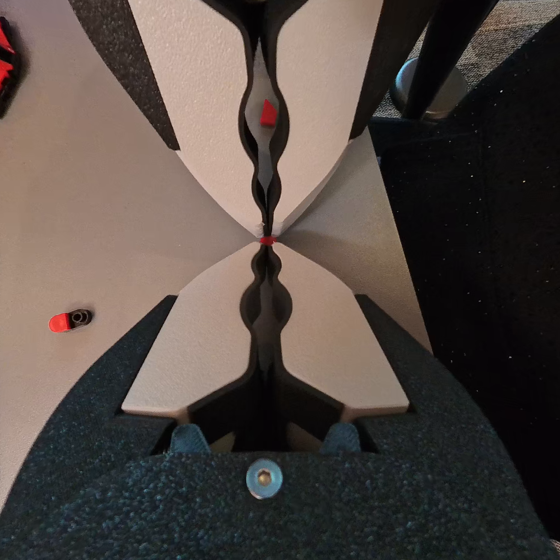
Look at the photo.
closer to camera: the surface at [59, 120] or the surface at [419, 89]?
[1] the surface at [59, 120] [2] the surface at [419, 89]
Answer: [1] the surface at [59, 120]
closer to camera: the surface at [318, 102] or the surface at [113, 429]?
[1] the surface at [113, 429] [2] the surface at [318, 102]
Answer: [1] the surface at [113, 429]
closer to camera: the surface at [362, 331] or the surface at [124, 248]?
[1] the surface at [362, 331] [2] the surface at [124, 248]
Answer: [1] the surface at [362, 331]
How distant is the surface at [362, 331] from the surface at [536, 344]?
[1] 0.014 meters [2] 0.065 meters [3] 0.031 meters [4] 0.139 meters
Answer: [4] 0.139 meters
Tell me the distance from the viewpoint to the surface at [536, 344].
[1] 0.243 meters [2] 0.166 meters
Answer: [2] 0.166 meters
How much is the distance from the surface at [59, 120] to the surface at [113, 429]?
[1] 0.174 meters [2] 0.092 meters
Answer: [1] 0.174 meters
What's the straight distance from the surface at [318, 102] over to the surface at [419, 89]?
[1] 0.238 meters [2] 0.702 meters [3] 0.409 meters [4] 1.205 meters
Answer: [3] 0.409 meters
